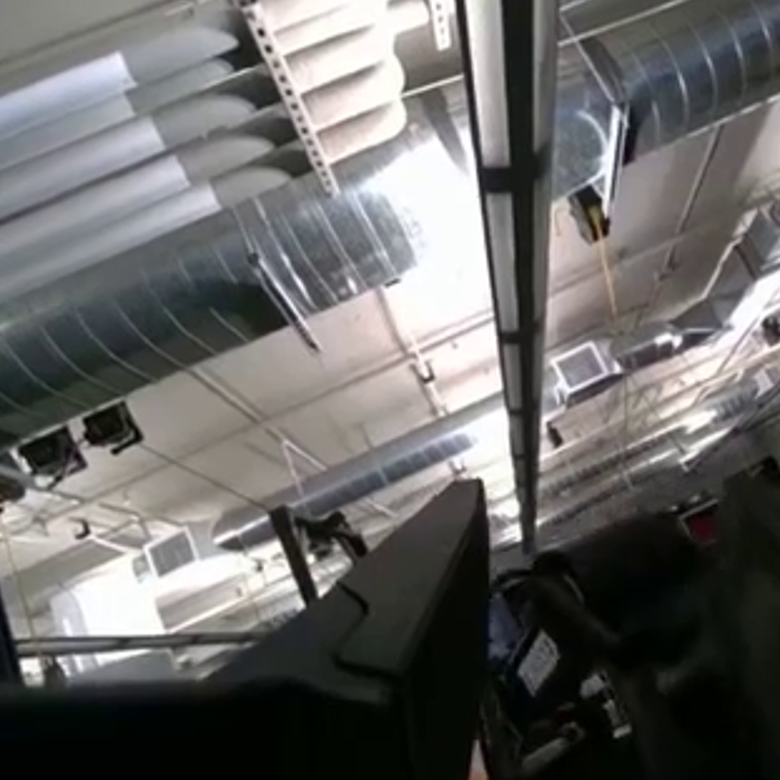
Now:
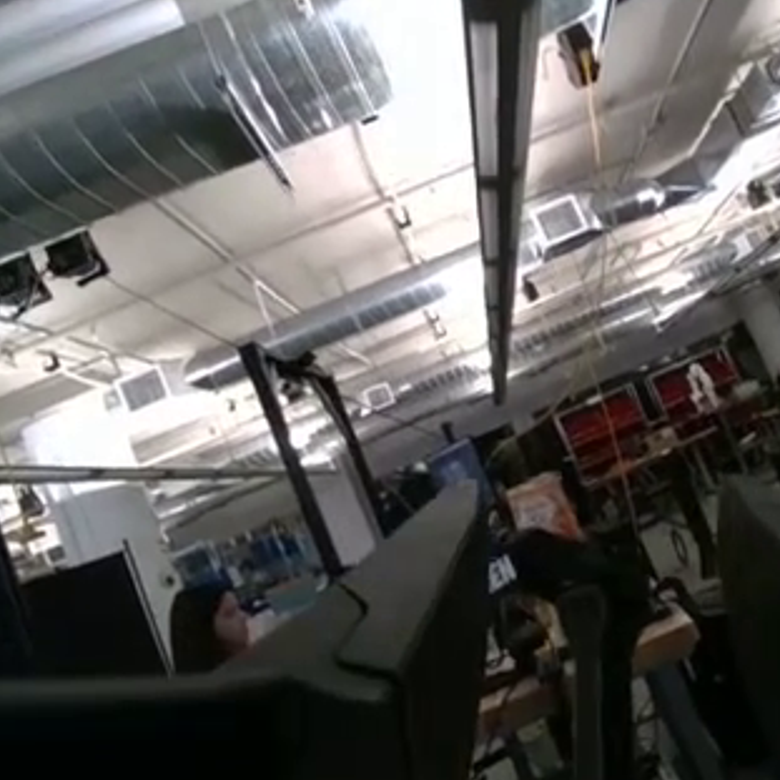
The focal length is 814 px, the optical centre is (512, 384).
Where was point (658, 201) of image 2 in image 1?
[675, 344]
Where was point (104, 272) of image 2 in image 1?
[137, 439]
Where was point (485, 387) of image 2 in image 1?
[514, 536]
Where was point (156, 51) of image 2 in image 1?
[194, 234]
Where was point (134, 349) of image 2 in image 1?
[163, 513]
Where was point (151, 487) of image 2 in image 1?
[177, 654]
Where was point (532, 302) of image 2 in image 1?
[557, 448]
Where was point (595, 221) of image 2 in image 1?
[615, 366]
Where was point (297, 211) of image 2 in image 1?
[324, 372]
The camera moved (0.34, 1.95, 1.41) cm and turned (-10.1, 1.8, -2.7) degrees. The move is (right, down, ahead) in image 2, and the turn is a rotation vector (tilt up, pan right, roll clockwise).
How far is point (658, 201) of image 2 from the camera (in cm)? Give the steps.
Same point in image 1: (675, 344)
Lens distortion: small
Without the rotation = (675, 344) rotated by (10.1, -1.8, 2.7) degrees = (657, 205)
Shift in y = 205 − 201 = 4 px, too small to triangulate
Depth by eye ≈ 513.1 cm
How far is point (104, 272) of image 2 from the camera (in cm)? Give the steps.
Same point in image 1: (137, 439)
Lens distortion: small
Without the rotation = (137, 439) rotated by (10.1, -1.8, 2.7) degrees = (104, 276)
Shift in y = 276 − 272 = 4 px, too small to triangulate
Depth by eye ≈ 356.5 cm
